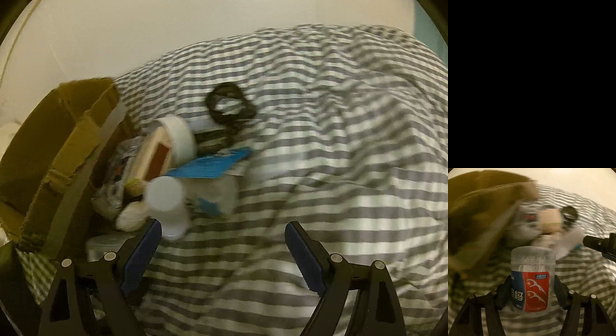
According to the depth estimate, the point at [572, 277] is 15.0cm from the camera.
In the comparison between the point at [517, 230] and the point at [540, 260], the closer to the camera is the point at [540, 260].
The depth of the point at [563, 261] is 16.8cm.
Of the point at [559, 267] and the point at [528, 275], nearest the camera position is the point at [528, 275].
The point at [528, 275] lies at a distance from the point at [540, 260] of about 2.2cm.
